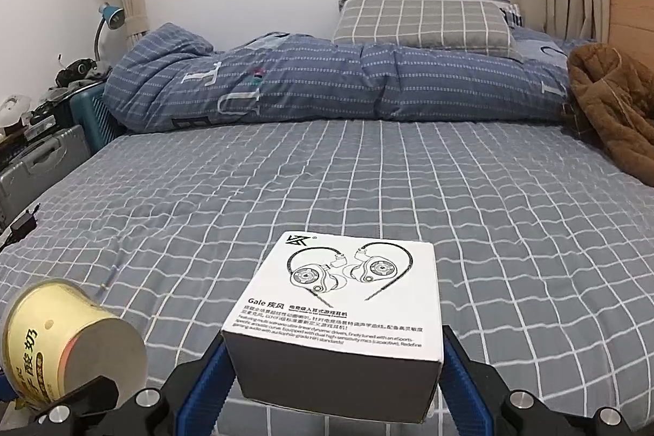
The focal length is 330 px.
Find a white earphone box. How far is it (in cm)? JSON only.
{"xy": [334, 327], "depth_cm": 10.2}
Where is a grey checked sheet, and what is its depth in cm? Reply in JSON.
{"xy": [583, 281], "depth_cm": 32.2}
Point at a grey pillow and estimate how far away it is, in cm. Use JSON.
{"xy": [469, 25], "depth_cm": 82.9}
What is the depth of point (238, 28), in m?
1.139
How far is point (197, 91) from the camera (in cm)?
90.6
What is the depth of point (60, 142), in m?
0.810
